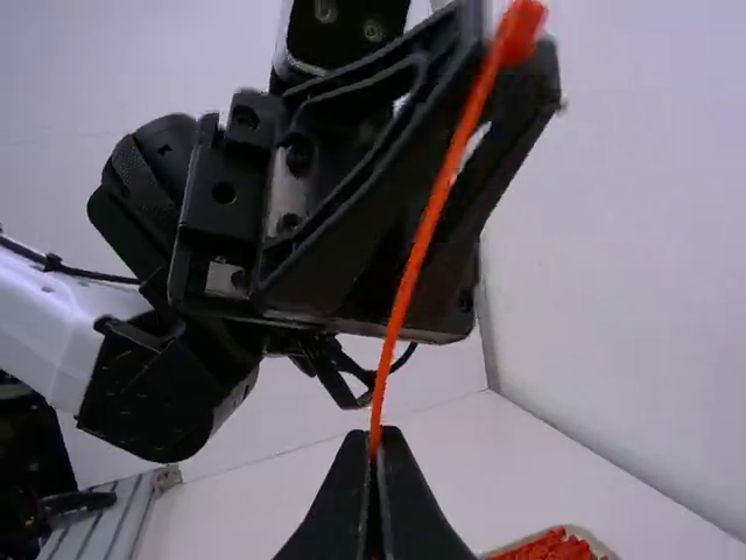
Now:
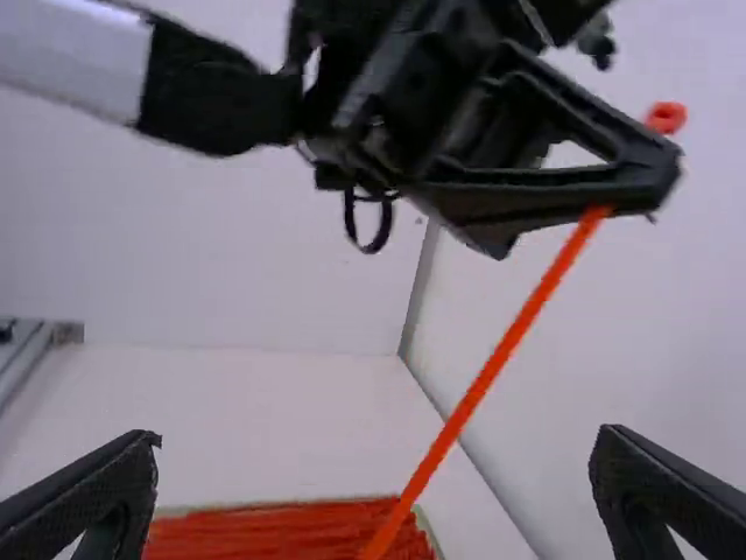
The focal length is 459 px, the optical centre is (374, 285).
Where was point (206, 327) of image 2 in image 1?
[293, 426]
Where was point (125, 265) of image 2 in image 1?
hidden
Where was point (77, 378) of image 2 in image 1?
[188, 519]
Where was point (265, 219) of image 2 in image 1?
hidden
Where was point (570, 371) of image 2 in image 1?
[682, 322]
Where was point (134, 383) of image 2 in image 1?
[243, 505]
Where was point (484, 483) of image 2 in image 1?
[643, 483]
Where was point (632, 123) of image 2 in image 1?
moved
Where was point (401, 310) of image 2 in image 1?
[474, 342]
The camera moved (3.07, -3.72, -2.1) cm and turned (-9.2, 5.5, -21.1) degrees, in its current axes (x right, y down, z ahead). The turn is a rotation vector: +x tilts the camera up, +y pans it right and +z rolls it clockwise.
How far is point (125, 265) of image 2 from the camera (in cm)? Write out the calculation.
Match in image 1: hidden, so can't triangulate
Depth by eye ≈ 77.8 cm
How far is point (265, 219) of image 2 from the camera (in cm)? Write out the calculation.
Match in image 1: hidden, so can't triangulate
Depth by eye ≈ 82.1 cm
